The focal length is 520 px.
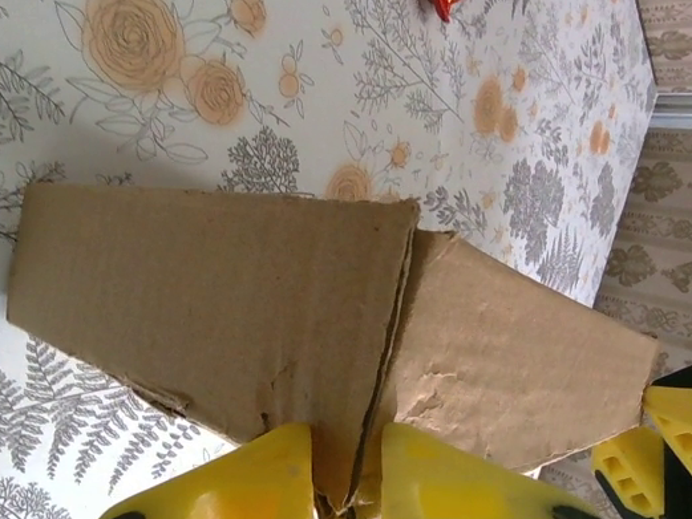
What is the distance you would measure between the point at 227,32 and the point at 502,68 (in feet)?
0.87

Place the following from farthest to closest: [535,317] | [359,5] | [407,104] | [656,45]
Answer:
[656,45] > [407,104] > [359,5] > [535,317]

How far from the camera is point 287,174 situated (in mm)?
269

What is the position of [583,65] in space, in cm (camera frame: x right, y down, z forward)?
(24.9, -20.3, 54.4)

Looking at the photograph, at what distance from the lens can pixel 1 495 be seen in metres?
0.19

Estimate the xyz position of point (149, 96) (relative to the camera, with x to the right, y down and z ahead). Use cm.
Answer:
(-7.9, -6.5, 20.5)

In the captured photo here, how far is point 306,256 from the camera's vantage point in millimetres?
93

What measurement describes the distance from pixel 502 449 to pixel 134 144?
0.17m

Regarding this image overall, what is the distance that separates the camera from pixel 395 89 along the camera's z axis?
0.32 m

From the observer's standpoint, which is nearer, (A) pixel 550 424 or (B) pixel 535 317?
(B) pixel 535 317

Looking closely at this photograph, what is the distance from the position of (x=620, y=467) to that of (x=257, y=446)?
29.9cm

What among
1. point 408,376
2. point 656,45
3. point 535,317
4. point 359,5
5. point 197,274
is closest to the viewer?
point 408,376

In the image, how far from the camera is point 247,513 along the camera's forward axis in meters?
0.07

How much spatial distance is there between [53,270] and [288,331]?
101 millimetres

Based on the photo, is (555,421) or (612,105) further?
(612,105)

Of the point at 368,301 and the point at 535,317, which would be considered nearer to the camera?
the point at 368,301

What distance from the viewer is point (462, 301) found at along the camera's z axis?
0.10 m

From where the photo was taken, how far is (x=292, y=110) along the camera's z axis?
26.2 centimetres

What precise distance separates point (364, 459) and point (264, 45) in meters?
0.21

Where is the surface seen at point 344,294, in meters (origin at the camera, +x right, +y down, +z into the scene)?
(0.000, 0.006, 0.087)

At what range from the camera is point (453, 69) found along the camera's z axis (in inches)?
14.28

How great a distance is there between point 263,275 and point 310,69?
194 mm

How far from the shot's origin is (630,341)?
0.23m
